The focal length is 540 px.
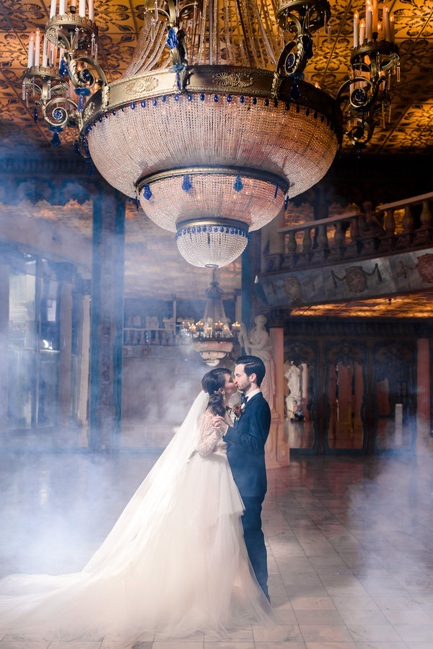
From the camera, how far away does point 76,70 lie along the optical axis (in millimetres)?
2838

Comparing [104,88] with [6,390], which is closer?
[104,88]

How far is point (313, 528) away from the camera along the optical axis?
19.4ft

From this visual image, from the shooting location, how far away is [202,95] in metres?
2.57

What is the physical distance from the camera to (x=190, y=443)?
12.8 ft

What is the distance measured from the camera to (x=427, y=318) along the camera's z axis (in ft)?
36.1

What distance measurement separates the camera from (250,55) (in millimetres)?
3426

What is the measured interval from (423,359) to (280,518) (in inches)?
259

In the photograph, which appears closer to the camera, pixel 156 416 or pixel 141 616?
pixel 141 616

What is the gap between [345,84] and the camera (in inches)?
113

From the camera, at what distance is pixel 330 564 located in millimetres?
4785

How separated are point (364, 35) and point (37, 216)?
11.4 metres

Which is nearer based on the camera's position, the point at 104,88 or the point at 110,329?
the point at 104,88

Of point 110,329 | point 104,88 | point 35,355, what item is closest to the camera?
point 104,88

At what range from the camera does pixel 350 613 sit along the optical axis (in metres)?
3.76

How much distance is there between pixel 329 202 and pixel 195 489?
291 inches

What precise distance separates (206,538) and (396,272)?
16.5ft

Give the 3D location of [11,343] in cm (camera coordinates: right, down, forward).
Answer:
(-487, 45, 1288)

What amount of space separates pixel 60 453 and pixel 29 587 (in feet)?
20.7

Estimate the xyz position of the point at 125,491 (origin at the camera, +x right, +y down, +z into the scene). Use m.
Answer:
(-1.24, 2.27, 7.34)

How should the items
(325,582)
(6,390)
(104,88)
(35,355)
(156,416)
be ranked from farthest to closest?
(156,416) → (35,355) → (6,390) → (325,582) → (104,88)

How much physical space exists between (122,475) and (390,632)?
224 inches

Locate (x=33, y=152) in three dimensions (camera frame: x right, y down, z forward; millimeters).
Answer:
(-3208, -3012, 9484)
